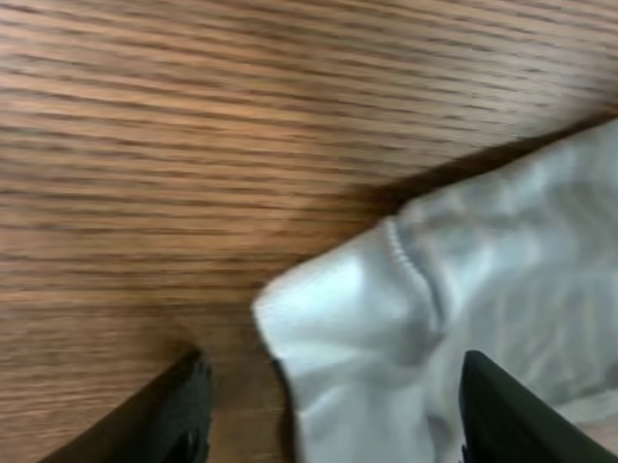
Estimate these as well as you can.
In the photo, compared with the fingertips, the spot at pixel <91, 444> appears lower.
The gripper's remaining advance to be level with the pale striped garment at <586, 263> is 0.028m.
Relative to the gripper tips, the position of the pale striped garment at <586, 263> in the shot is higher.
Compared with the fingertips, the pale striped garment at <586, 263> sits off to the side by 0.065m right.
